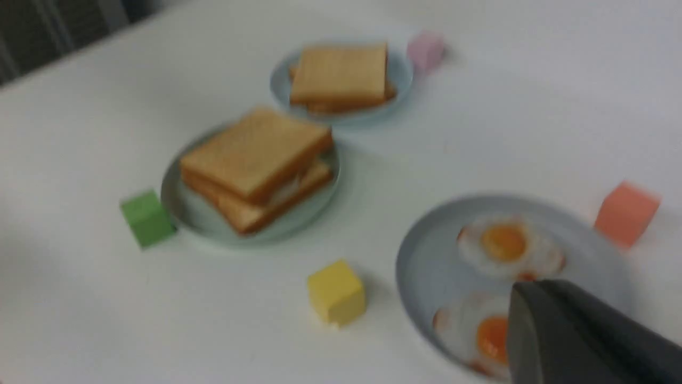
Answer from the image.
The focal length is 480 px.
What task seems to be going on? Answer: Handling or arranging food and blocks
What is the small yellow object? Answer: A yellow cube
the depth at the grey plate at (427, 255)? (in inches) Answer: Roughly 17.0 inches from the viewpoint.
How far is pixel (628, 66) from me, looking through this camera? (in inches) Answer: Its depth is about 21.2 inches.
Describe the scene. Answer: A white table holds three plates, two with sandwiches and one with two fried eggs. Small green, yellow, pink and orange-red blocks sit around the plates. A dark gripper part reaches in from the lower right, and the image is blurry.
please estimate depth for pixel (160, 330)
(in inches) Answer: I'd estimate 15.8 inches.
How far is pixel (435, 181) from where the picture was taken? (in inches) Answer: Close to 20.0 inches.
